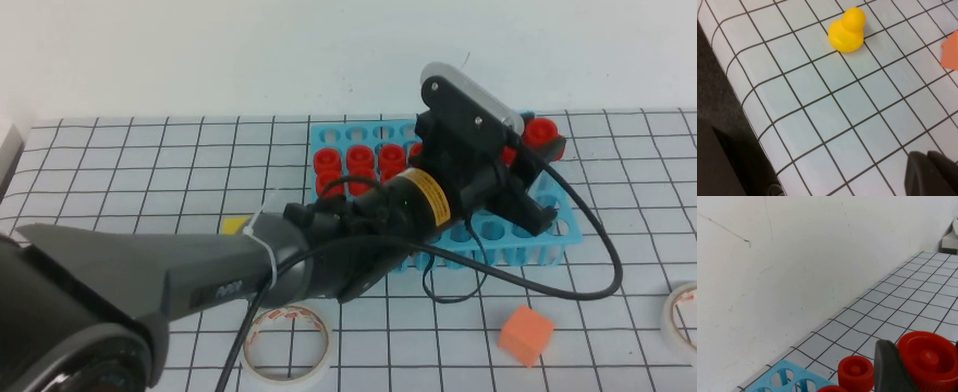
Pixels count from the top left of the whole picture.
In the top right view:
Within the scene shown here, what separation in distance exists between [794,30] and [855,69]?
96mm

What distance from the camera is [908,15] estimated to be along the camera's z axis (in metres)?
0.36

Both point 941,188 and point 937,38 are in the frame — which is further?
point 937,38

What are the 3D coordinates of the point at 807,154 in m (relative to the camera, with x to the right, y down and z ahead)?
(-0.018, 0.057, 0.263)

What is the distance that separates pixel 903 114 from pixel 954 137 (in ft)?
0.21

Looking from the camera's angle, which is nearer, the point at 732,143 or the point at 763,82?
the point at 763,82

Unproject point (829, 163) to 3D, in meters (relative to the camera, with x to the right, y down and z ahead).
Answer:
(0.006, 0.067, 0.263)

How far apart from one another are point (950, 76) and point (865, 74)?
113mm

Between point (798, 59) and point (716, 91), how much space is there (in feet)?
1.75

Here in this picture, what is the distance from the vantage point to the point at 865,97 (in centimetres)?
29.6

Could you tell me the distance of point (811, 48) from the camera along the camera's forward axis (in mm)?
320

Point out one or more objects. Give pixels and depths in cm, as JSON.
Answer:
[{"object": "duck", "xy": [847, 30], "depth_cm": 30.5}, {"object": "cube", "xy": [951, 50], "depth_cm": 30.8}]

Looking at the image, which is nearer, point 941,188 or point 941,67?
point 941,188

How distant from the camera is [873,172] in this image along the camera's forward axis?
26.6 centimetres

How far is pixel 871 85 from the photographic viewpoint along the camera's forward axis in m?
0.30

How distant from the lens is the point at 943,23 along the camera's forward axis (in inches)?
14.19

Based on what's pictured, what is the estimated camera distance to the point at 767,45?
0.31m

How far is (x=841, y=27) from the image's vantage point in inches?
12.13
